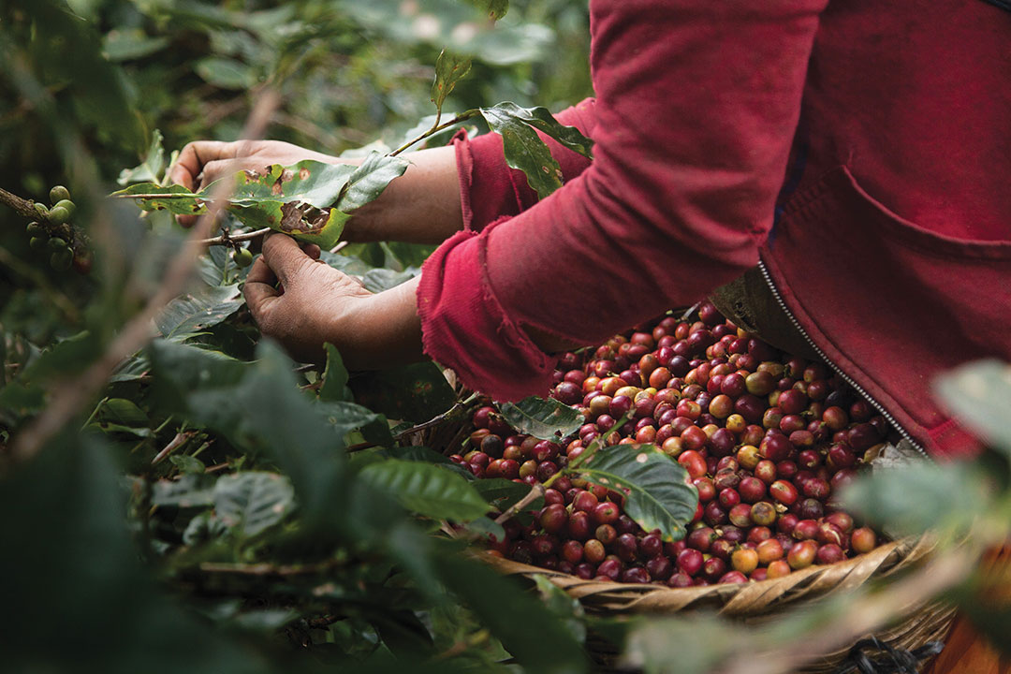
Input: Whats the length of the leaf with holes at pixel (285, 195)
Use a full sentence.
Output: In real life, the leaf with holes at pixel (285, 195) is about 7.7in long.
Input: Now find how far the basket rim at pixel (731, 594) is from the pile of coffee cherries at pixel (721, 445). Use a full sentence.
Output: A string stretched from the pile of coffee cherries at pixel (721, 445) to the basket rim at pixel (731, 594) would measure 6.0in.
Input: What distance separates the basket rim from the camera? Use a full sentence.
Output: From the lens, the basket rim is about 20.9in away.
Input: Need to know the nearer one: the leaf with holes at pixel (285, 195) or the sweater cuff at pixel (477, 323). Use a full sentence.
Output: The nearer to the camera, of the leaf with holes at pixel (285, 195) and the sweater cuff at pixel (477, 323), is the sweater cuff.
